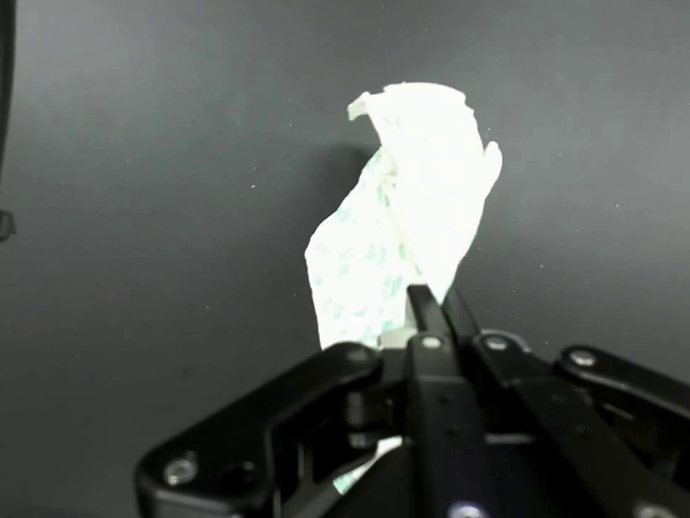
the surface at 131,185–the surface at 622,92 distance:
360 millimeters
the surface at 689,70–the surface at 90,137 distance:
432 millimeters
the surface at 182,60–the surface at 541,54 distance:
257 millimeters
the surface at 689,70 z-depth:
380 millimeters
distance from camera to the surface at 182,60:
377 millimeters
